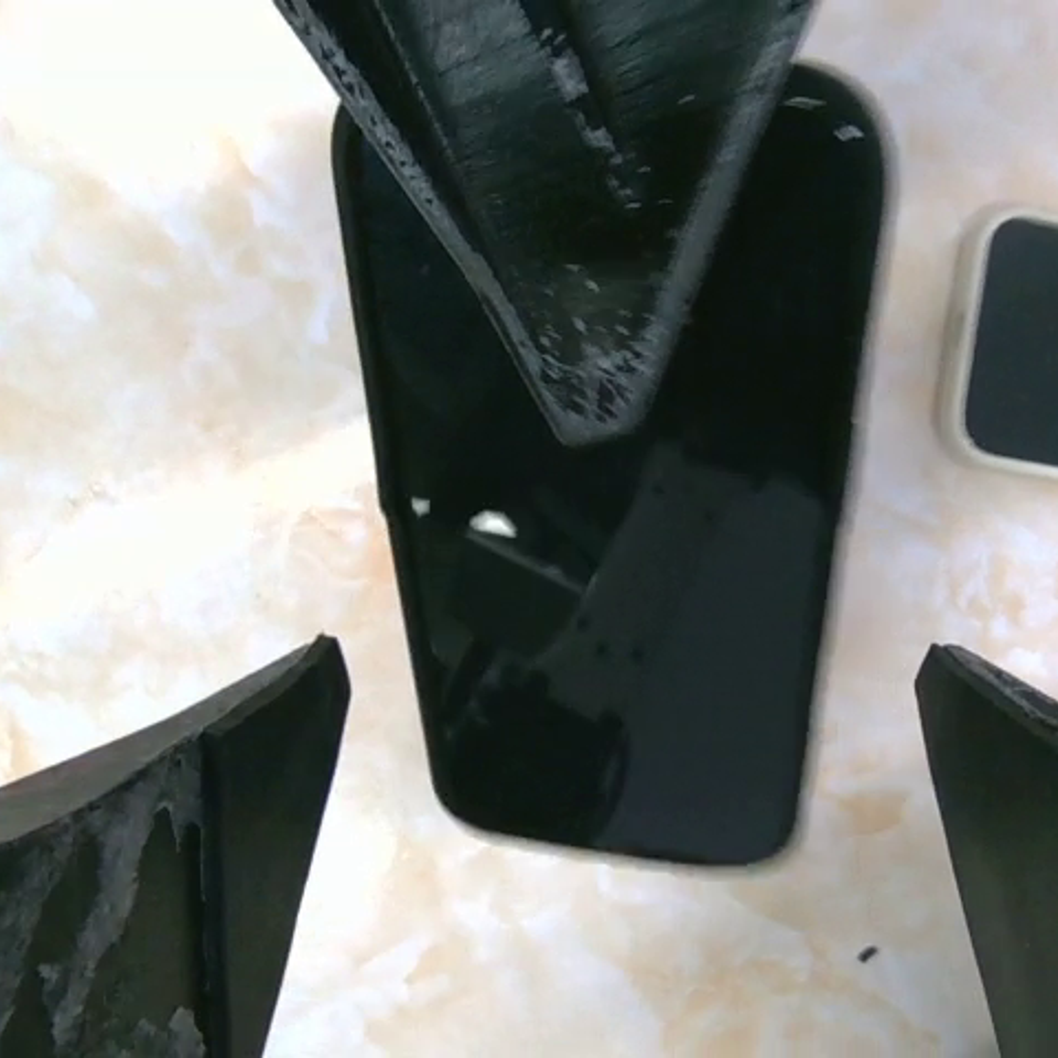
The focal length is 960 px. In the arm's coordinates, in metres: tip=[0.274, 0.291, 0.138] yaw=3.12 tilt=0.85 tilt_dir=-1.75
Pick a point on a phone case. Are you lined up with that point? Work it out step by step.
Phone case: pixel (717, 618)
Spot straight below the gripper: (620, 653)
Offset right in the picture ≈ 0.015 m
Offset up in the picture ≈ 0.006 m
Picture right, in the arm's axes = (cos(yaw), sin(yaw)) = (cos(3.12), sin(3.12)) = (-1.000, 0.022)
Picture up, in the arm's axes = (-sin(yaw), cos(yaw)) = (-0.022, -1.000)
Move = offset right × picture right + offset up × picture up = 0.015 × (-1.000, 0.022) + 0.006 × (-0.022, -1.000) = (-0.015, -0.006) m
Target = tip + move = (0.274, 0.291) + (-0.015, -0.006) = (0.259, 0.285) m
Distance to move = √((-0.015)² + (-0.006)²) = 0.016 m
Lined up (within 0.02 m)? 0.016 < 0.02, so yes
